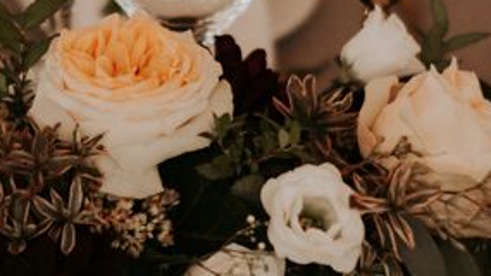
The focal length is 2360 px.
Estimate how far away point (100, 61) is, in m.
1.032
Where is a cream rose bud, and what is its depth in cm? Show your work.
Pixel: (131, 97)
Edge pixels: (37, 68), (229, 114)
Apparent size = √((229 - 37)² + (114 - 68)²) = 197 px
Physical size ≈ 8.7 cm
Depth = focal length × physical size / apparent size = 2360 × 8.7 / 197 = 104.2 cm
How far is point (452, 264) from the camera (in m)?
1.052
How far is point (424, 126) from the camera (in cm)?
103.9
